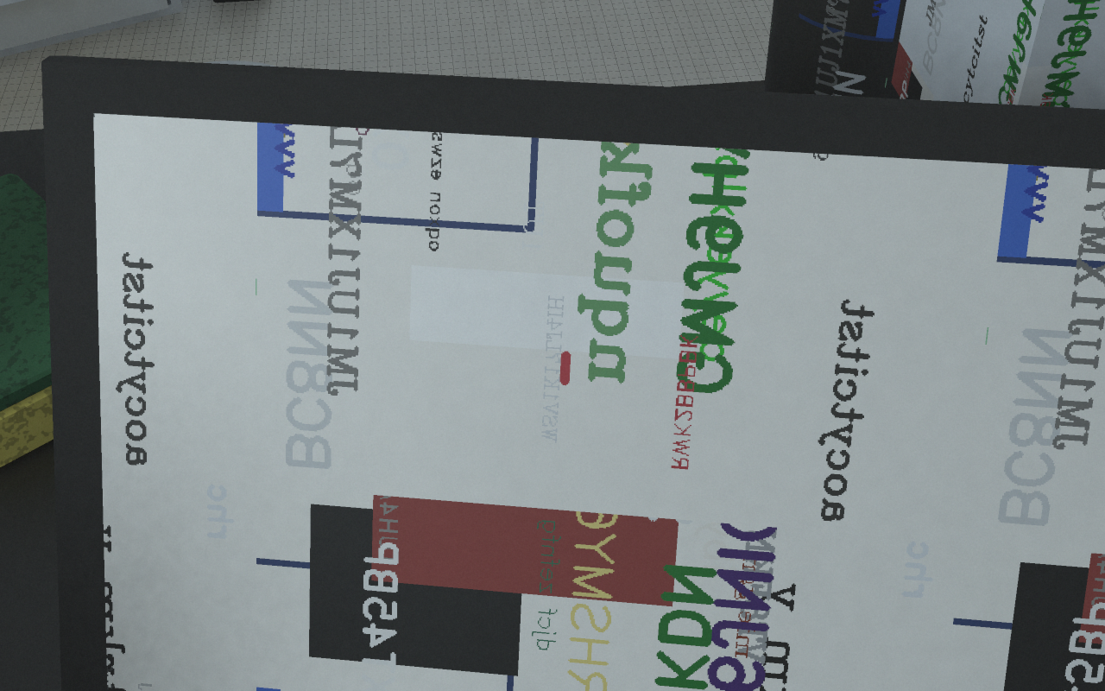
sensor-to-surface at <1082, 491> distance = 8.5 inches
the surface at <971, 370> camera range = 8.4 inches
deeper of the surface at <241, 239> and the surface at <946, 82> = the surface at <946, 82>
